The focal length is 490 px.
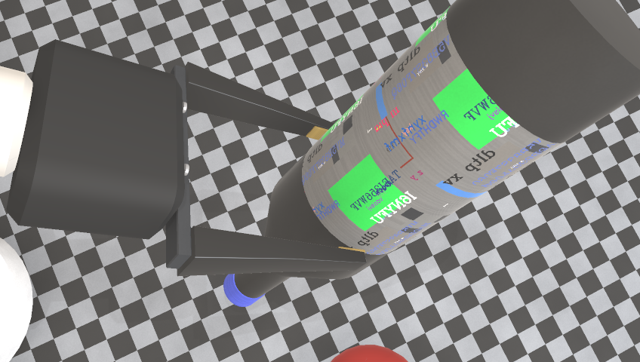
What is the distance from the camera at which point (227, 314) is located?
400 millimetres

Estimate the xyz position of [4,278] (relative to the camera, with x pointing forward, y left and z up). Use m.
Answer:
(0.358, 0.228, -0.071)

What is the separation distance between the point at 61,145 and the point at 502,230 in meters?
0.36

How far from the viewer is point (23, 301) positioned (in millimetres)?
372

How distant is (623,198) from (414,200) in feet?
1.06

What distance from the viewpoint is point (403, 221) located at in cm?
24.0

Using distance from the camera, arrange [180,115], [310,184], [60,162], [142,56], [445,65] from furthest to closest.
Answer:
[142,56] > [310,184] > [180,115] > [445,65] > [60,162]

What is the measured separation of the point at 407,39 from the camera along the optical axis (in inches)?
18.08

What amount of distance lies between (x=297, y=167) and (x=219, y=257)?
91 millimetres

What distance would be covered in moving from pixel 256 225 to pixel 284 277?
0.291ft

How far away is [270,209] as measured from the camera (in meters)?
0.29

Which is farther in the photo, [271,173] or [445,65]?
[271,173]

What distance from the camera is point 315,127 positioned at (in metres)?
0.29

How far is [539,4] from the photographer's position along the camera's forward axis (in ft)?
0.54

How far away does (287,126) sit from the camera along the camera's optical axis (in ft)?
0.94

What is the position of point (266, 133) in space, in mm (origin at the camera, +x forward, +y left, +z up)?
(431, 47, 41)

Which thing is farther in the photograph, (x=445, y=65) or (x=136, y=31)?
(x=136, y=31)
